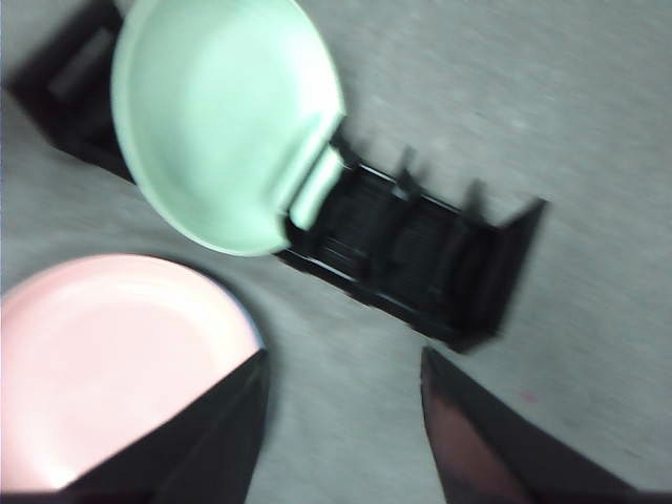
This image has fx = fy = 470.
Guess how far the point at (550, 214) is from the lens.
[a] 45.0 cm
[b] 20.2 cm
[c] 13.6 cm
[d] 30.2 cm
[a] 45.0 cm
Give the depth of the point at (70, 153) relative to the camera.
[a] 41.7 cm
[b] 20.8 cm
[a] 41.7 cm
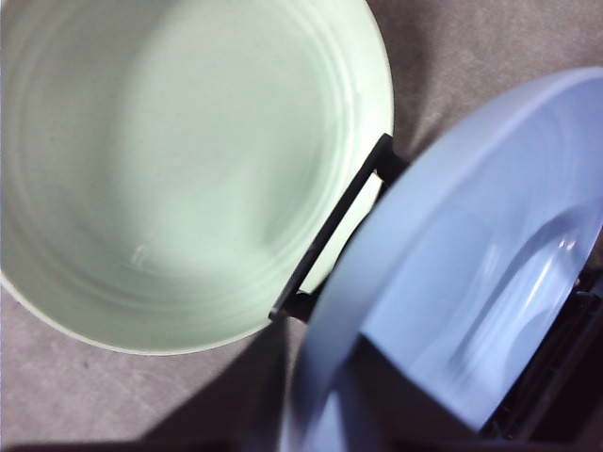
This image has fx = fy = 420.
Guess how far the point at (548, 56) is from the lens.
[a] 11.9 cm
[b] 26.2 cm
[b] 26.2 cm
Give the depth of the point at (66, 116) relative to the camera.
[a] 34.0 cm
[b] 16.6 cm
[b] 16.6 cm
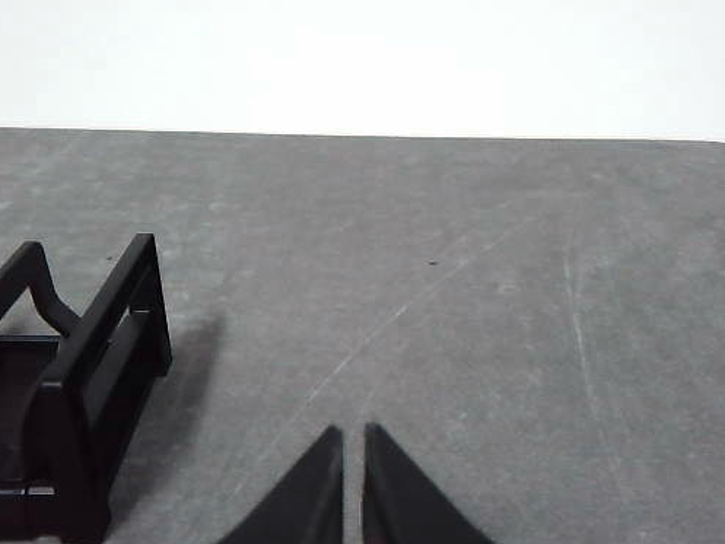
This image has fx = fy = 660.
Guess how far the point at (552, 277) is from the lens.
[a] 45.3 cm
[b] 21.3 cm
[a] 45.3 cm
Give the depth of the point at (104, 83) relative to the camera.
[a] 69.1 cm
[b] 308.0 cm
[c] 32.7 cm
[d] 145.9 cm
[a] 69.1 cm
